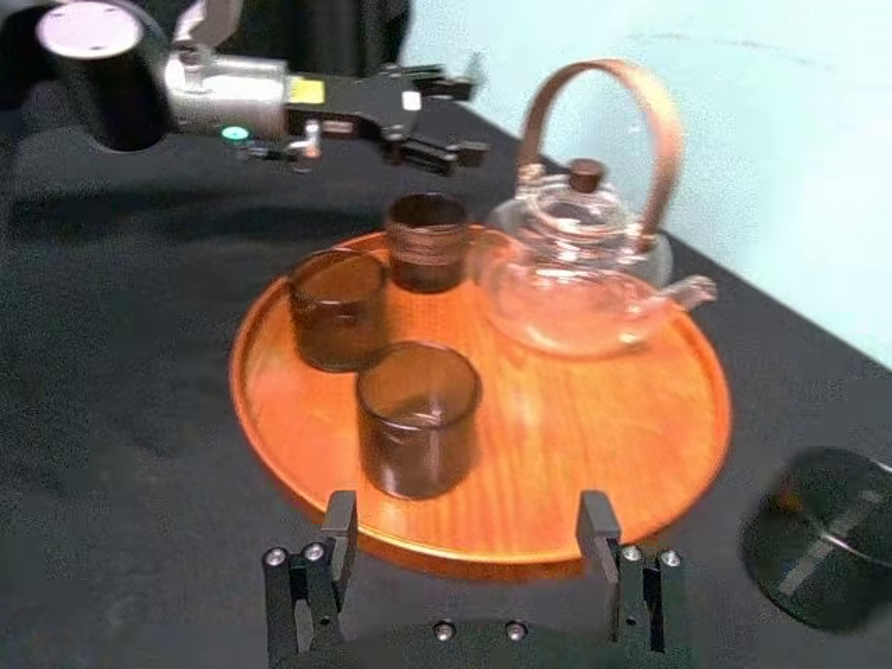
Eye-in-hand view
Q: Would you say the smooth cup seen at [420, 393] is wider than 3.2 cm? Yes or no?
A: Yes.
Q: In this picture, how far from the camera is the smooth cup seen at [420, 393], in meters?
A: About 0.331 m.
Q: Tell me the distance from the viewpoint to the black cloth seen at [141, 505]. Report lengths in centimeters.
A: About 28.7 cm.
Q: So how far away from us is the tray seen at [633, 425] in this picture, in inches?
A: About 13.6 in.
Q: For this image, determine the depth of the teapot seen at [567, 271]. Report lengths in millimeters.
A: About 360 mm.
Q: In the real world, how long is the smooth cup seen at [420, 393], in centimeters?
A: About 8.4 cm.
